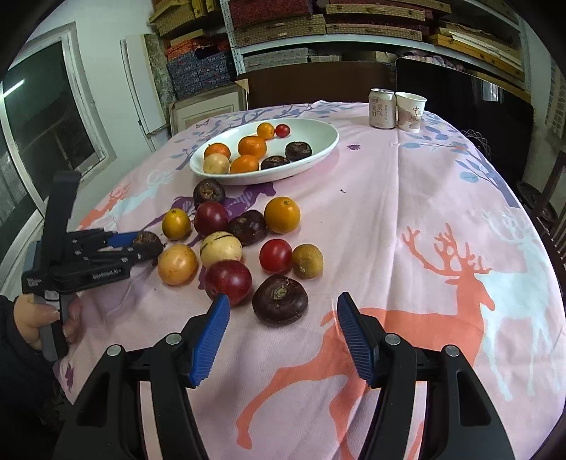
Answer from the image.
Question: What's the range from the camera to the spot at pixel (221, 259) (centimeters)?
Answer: 18.5 centimetres

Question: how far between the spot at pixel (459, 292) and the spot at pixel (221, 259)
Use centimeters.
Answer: 21.6 centimetres

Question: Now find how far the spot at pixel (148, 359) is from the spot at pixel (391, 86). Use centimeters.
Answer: 134.8 centimetres

